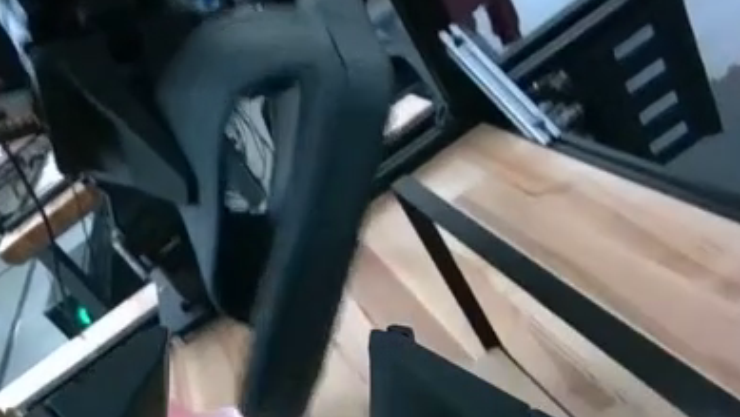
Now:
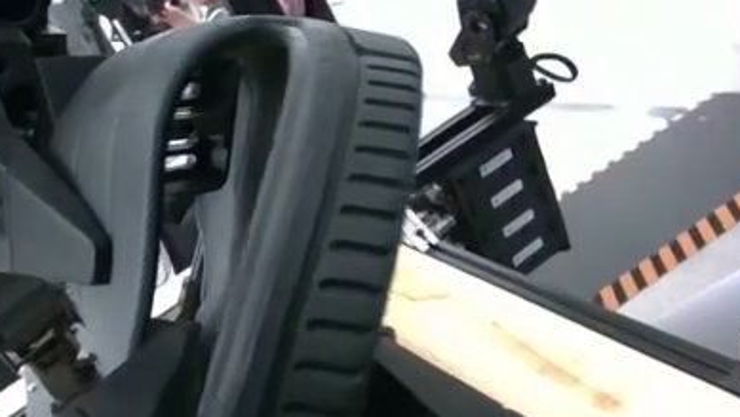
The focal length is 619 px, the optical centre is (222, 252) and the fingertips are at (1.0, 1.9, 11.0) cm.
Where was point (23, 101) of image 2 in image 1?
[132, 49]
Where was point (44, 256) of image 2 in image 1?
[153, 182]
